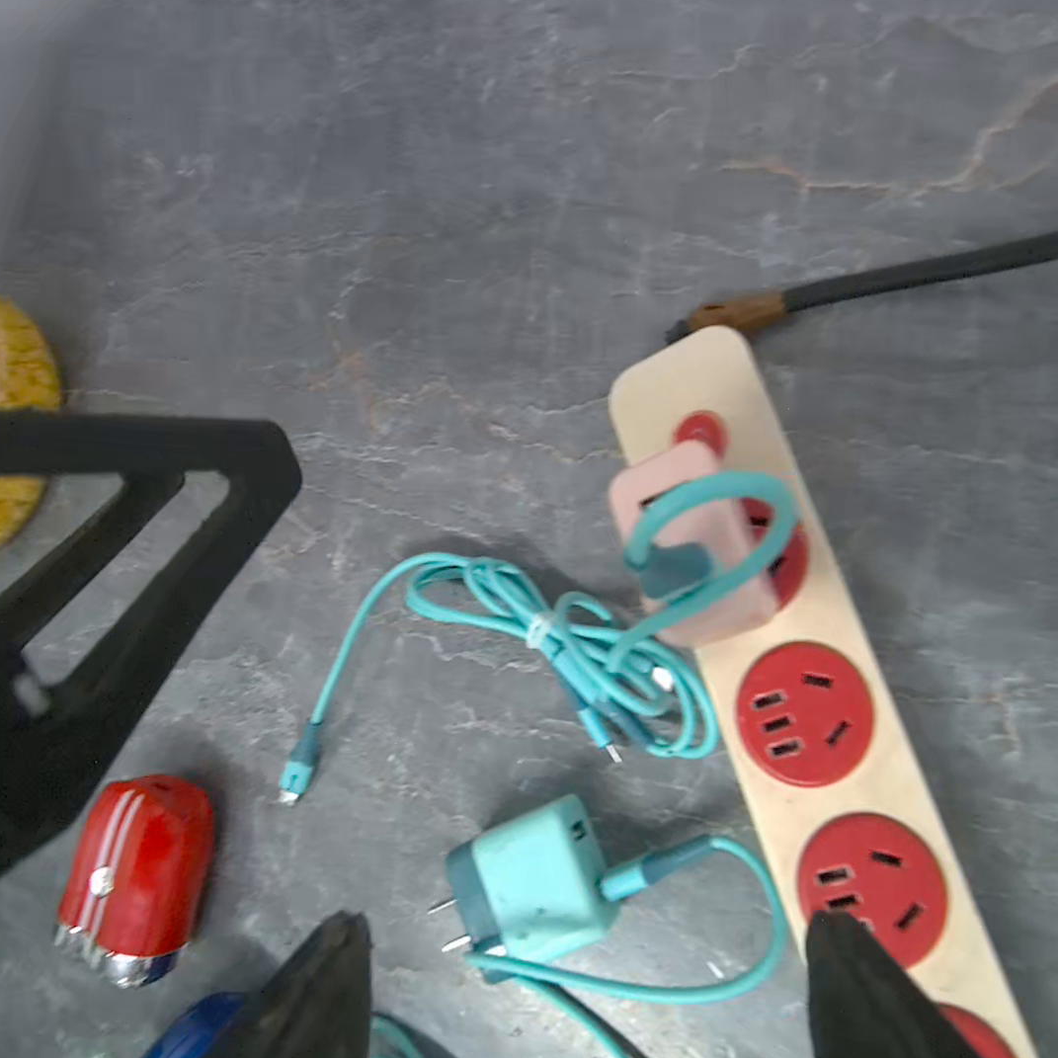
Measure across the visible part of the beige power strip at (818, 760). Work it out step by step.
True size ≈ 4.6 cm
Endpoints: (743, 791), (902, 726)
Size in pixels = √((902 - 743)² + (791 - 726)²) = 172 px
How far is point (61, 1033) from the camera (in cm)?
30.4
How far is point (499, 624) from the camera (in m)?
0.230
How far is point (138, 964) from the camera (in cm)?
26.2
